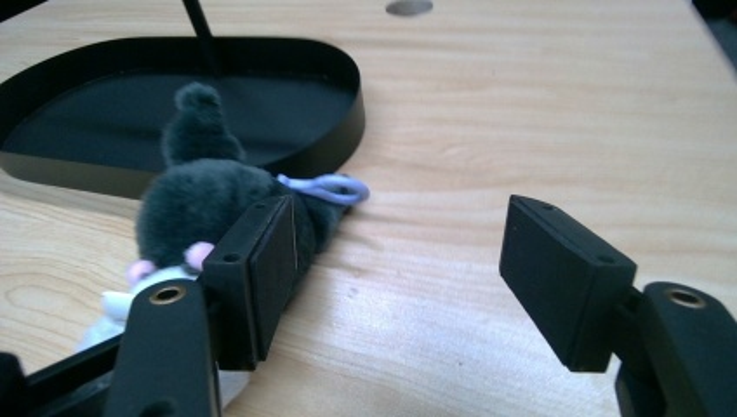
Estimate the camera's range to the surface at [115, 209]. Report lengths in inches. 9.0 in
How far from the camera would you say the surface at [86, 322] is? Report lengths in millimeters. 177 mm
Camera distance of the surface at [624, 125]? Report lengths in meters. 0.229 m
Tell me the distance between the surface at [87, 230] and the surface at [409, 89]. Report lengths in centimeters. 22.9 cm
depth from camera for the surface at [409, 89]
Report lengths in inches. 11.1 in
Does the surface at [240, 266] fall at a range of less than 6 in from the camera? yes
